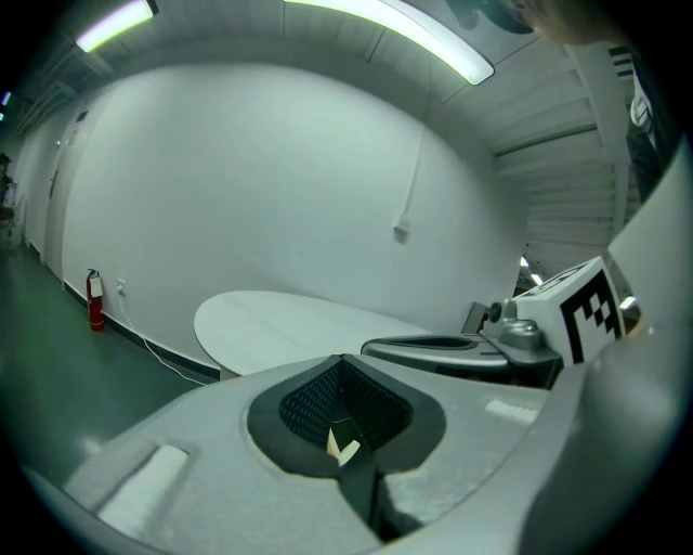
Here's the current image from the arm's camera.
Out of the point at 304,181 and the point at 425,139, closest to the camera is the point at 304,181.
The distance between the lens and the point at 337,206 is eighty-nine centimetres.
The camera depth at the point at 426,280 is one hundred fourteen centimetres.
